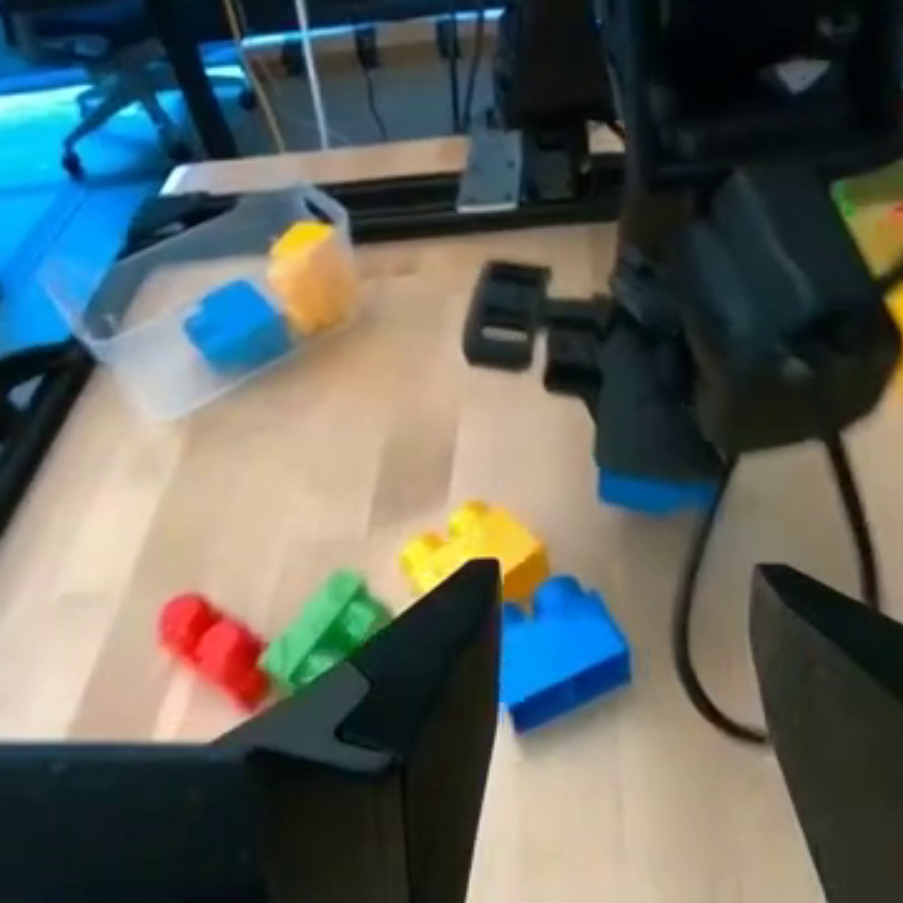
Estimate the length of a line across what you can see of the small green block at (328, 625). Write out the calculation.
Actual size ≈ 6.1 cm
Edge pixels: (272, 674), (367, 592)
Size in the image = √((367 − 272)² + (674 − 592)²) = 125 px
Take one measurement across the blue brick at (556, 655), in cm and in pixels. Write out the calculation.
Actual size ≈ 5.0 cm
Edge pixels: (535, 613), (581, 705)
Size in the image = √((581 − 535)² + (705 − 613)²) = 103 px
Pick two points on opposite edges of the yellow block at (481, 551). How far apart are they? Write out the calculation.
Actual size ≈ 7.6 cm
Edge pixels: (409, 542), (548, 561)
Size in the image = √((548 − 409)² + (561 − 542)²) = 140 px
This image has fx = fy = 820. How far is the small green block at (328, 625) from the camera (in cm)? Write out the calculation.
Depth = focal length × actual size / size in the image = 820 × 6.1 / 125 = 40.0 cm
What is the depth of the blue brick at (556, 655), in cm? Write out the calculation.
Depth = focal length × actual size / size in the image = 820 × 5.0 / 103 = 39.8 cm
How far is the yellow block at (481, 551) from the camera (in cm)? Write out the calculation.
Depth = focal length × actual size / size in the image = 820 × 7.6 / 140 = 44.5 cm
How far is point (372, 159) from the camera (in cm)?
78.8
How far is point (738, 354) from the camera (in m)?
0.228
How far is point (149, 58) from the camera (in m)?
2.632
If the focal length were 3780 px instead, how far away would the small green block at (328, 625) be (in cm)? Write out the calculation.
Depth = focal length × actual size / size in the image = 3780 × 6.1 / 125 = 184.5 cm
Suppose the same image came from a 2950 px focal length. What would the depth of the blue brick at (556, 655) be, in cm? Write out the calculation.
Depth = focal length × actual size / size in the image = 2950 × 5.0 / 103 = 143.2 cm
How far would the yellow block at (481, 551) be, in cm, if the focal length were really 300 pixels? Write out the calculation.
Depth = focal length × actual size / size in the image = 300 × 7.6 / 140 = 16.3 cm
